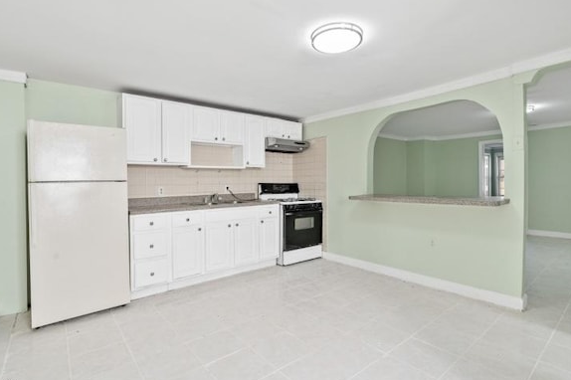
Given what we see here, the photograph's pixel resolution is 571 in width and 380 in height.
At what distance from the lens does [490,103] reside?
3.11 m

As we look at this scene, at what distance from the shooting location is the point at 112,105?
3.52m

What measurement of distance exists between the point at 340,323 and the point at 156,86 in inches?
121

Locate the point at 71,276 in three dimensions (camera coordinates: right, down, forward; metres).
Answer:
(-1.91, 0.77, 2.70)

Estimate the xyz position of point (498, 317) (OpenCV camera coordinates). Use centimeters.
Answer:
(195, 117, 283)

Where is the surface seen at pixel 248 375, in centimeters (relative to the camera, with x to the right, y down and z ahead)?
(-24, 121, 201)

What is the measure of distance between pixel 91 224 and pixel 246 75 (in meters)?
2.05

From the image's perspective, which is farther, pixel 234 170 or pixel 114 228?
pixel 234 170

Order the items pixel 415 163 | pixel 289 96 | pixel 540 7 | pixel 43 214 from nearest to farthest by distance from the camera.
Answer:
pixel 540 7 → pixel 43 214 → pixel 289 96 → pixel 415 163

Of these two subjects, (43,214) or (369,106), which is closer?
(43,214)

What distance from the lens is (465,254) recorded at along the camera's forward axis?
3403mm

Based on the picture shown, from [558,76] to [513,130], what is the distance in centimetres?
106

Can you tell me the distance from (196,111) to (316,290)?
2.66m

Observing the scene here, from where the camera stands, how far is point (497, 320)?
2777 mm

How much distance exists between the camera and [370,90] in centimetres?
360

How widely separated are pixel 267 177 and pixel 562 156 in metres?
5.98

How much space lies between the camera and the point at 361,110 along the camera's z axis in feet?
14.1

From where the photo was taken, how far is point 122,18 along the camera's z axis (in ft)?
6.43

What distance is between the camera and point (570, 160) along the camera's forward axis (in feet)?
20.0

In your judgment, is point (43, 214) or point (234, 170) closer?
point (43, 214)

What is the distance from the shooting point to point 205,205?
13.0ft

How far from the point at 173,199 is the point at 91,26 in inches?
94.6

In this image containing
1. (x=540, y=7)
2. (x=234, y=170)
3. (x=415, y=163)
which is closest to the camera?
(x=540, y=7)
